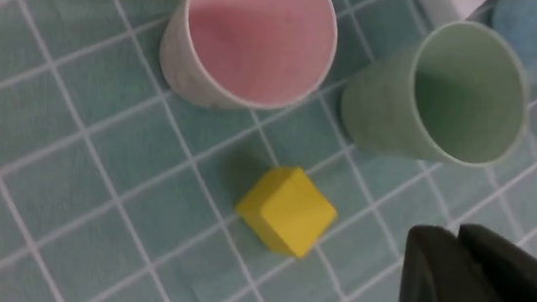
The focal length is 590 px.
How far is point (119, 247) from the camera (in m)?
0.336
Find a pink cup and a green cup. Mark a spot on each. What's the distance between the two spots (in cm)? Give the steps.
Pink cup: pixel (251, 27), depth ≈ 35.7 cm
Green cup: pixel (441, 101), depth ≈ 37.1 cm
Gap across the image ≈ 12.7 cm
Depth gap = 37.1 − 35.7 = 1.4 cm
Distance = √(gap across the image² + depth gap²) = √(12.7² + 1.4²) = 12.8 cm
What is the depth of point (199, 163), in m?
0.360
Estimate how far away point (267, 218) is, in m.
0.327
